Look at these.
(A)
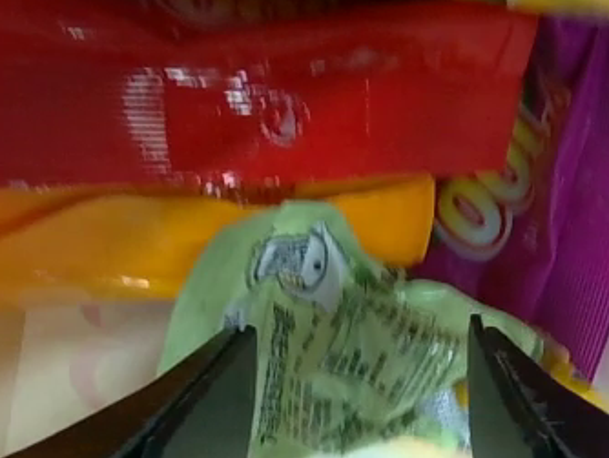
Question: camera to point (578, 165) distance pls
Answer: Approximately 21.3 cm.

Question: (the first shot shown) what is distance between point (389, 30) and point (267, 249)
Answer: approx 6.1 cm

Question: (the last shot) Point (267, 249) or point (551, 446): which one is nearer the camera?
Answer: It looks like point (551, 446) is nearer.

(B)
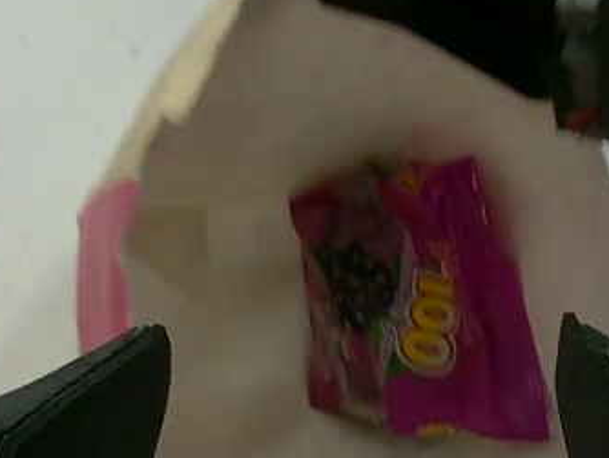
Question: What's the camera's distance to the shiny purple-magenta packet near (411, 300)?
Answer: Around 34.8 cm.

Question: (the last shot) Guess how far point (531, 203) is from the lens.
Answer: 29.7 cm from the camera.

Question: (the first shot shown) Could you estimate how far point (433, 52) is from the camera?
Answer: That's 17.7 cm.

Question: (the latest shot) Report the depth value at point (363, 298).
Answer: Its depth is about 36.9 cm.

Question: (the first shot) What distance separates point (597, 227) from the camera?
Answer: Roughly 21.3 cm from the viewpoint.

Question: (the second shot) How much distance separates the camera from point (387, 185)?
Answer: The depth is 36.6 cm.

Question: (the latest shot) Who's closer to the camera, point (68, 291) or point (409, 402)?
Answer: point (409, 402)

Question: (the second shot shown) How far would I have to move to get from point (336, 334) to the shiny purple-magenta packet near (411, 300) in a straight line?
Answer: Straight line: 5.7 cm.

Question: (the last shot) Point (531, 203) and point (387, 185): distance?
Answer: The distance is about 8.8 cm.

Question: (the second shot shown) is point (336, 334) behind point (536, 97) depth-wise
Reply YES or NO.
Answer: YES

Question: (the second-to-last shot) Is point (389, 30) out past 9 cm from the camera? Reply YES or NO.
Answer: YES

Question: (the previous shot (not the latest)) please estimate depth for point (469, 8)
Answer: The depth is 17.4 cm.

